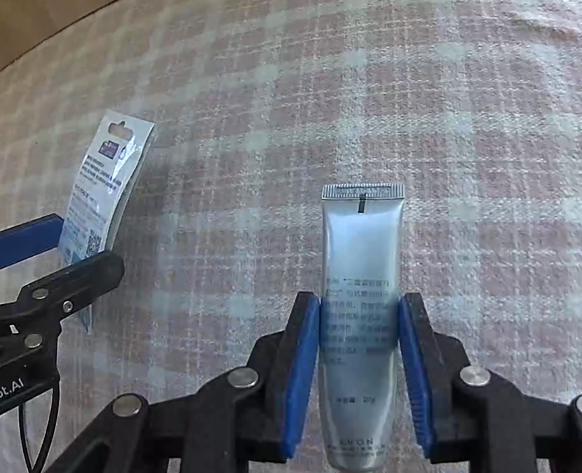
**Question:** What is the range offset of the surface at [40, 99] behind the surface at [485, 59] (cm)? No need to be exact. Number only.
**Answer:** 14

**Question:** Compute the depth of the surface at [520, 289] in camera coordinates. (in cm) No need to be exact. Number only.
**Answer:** 12

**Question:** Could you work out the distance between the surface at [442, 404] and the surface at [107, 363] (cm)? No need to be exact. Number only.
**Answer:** 18

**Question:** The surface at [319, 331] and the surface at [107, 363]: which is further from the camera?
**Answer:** surface at [107, 363]

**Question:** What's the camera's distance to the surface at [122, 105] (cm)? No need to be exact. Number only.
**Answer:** 23

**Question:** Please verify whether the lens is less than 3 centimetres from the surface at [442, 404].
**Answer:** no

